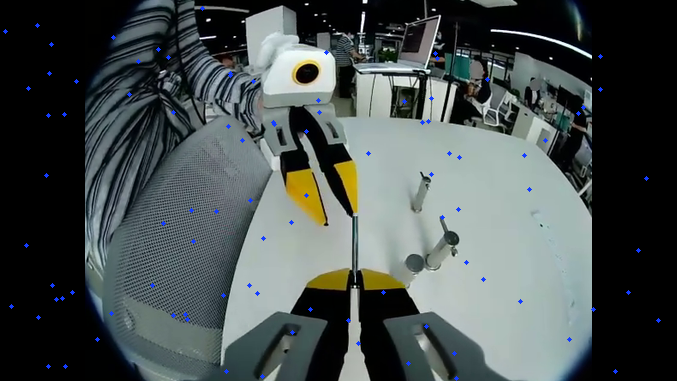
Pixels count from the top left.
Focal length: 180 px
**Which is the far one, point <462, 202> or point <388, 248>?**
point <462, 202>

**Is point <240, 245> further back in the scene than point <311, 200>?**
yes

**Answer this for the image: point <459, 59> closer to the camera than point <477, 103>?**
yes

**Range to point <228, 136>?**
28.3cm

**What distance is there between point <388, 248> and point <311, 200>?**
14.2cm

